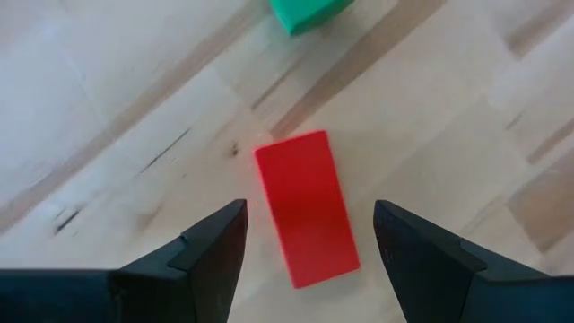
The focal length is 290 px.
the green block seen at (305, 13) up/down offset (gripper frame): 7 cm up
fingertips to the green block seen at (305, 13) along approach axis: 2 cm
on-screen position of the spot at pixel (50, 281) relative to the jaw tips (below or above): below
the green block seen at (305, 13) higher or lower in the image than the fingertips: higher
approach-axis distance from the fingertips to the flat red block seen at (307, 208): 1 cm
